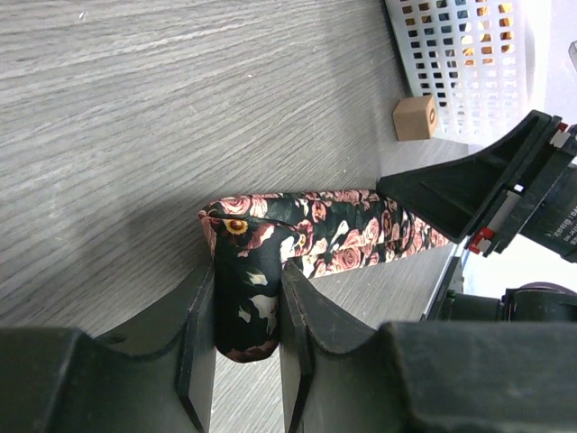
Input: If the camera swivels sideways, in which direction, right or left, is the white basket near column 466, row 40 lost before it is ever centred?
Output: left
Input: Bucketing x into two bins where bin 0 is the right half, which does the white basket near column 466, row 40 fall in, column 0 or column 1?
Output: column 0
